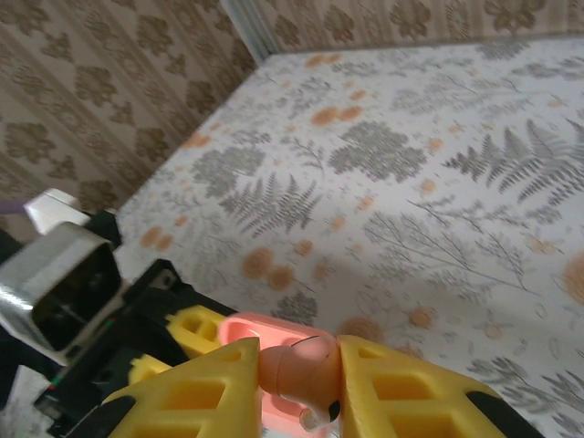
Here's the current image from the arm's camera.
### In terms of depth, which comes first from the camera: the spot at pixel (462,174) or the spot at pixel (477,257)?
the spot at pixel (477,257)

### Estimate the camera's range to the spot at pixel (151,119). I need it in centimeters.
68.7cm

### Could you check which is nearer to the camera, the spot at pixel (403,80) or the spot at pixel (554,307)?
the spot at pixel (554,307)

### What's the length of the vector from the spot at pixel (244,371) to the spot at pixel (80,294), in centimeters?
11.2cm

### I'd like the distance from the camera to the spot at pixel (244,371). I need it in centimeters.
7.3cm

